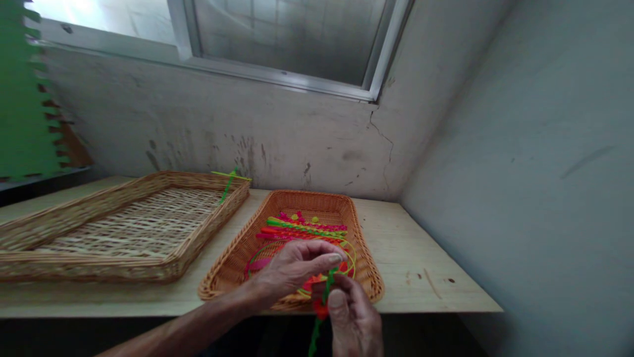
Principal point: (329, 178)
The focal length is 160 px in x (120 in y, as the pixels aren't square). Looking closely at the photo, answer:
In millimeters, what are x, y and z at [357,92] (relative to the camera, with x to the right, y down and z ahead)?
(109, -446, 605)

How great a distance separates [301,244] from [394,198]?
75.4cm

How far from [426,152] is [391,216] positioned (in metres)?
0.392

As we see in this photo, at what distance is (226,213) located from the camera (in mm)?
469

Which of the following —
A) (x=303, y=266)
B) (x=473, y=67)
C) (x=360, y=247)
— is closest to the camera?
(x=303, y=266)

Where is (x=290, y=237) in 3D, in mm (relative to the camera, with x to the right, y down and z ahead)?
(-106, 211, 415)

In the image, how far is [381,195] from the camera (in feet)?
2.718

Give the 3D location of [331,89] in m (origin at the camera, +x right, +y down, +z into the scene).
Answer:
(0.008, -0.441, 0.576)

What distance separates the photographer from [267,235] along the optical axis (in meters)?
0.406

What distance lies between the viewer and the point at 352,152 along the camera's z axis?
26.34 inches

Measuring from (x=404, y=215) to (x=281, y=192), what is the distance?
536 mm

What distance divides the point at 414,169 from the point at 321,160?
0.431 m

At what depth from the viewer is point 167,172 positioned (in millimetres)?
558

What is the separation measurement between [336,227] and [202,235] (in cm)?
34.8

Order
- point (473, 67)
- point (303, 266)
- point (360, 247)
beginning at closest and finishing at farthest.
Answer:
point (303, 266) → point (360, 247) → point (473, 67)

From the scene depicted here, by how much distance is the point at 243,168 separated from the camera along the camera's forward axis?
66.3 centimetres

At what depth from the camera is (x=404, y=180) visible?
0.767 meters

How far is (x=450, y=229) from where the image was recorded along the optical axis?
58.8cm

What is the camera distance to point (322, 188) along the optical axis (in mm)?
764

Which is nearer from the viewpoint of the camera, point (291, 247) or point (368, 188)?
point (291, 247)

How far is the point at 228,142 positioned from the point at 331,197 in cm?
49.0

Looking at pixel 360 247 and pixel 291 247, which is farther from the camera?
pixel 360 247

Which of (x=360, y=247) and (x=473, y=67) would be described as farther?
(x=473, y=67)
